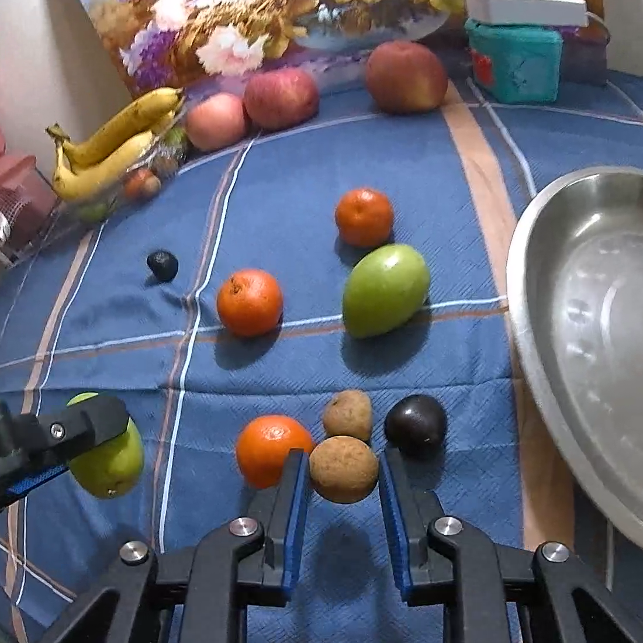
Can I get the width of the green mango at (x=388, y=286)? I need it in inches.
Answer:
Roughly 1.9 inches.
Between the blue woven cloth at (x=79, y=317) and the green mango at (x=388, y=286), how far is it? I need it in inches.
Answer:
Roughly 11.9 inches.
